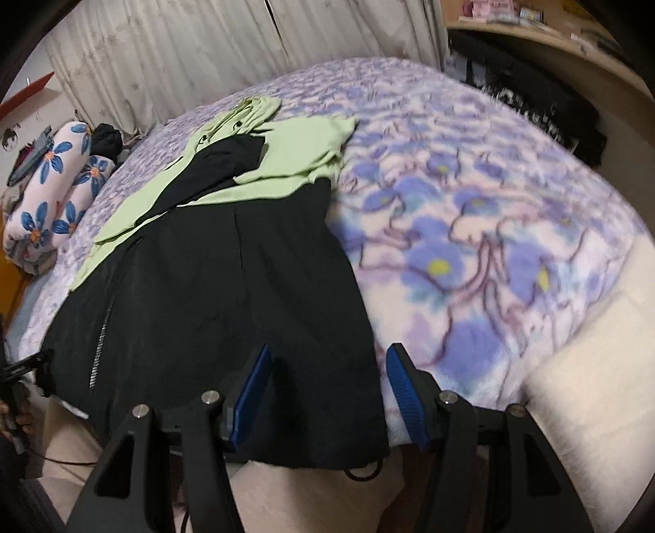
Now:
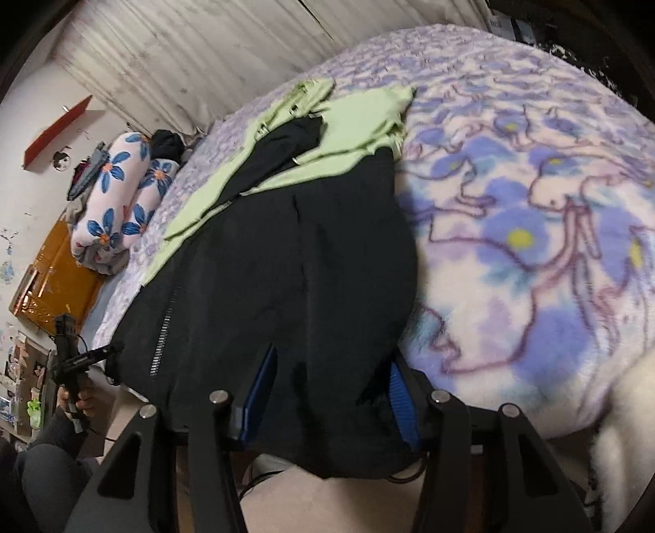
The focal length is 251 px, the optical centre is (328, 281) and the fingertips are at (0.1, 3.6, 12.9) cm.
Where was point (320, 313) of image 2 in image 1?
[265, 325]
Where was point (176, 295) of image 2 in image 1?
[112, 304]
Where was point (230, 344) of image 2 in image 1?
[173, 355]
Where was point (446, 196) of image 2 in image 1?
[375, 227]
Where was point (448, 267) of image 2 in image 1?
[376, 289]
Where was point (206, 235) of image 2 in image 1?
[141, 244]
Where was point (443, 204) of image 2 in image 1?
[372, 235]
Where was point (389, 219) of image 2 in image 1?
[325, 246]
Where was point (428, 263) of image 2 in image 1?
[359, 285]
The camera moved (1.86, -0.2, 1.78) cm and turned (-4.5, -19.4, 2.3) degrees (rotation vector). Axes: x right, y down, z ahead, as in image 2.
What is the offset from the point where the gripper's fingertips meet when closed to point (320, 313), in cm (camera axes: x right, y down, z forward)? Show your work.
Same point in image 1: (265, 325)
Lens distortion: small
Corrected for the turn = (265, 325) rotated by (4.5, 19.4, -2.3) degrees = (353, 305)
Shift in x = 353 − 320 = 33 px
Pixels from centre = 353 − 328 = 25 px
Depth = (focal length × move right − pixels from centre × move ahead) ÷ shift = (251 × 1.86 − 25 × 1.78) ÷ 33 = (466.86 − 44.5) ÷ 33 = 422.36 ÷ 33 = 12.8 cm
Right of the camera = (x − centre x) × depth ÷ focal length = (320 − 328) × 12.8 ÷ 251 = -0.4 cm
Down from the camera = (y − centre y) × depth ÷ focal length = (313 − 281) × 12.8 ÷ 251 = 1.6 cm
Offset = (right, down, depth) − fingertips = (-0.4, 1.6, 12.8) − (0.1, 3.6, 12.9) = (-0.5, -2.0, -0.1) cm
Between the fingers? no
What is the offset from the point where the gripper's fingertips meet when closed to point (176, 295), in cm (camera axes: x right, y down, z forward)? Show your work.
Same point in image 1: (112, 304)
Lens distortion: too large to triangulate
Depth ≈ 26.1 cm
Right of the camera ≈ -18.2 cm
Down from the camera ≈ 1.7 cm
Offset = (right, down, depth) − fingertips = (-18.2, 1.7, 26.1) − (0.1, 3.6, 12.9) = (-18.3, -1.9, 13.2) cm
Between the fingers? no
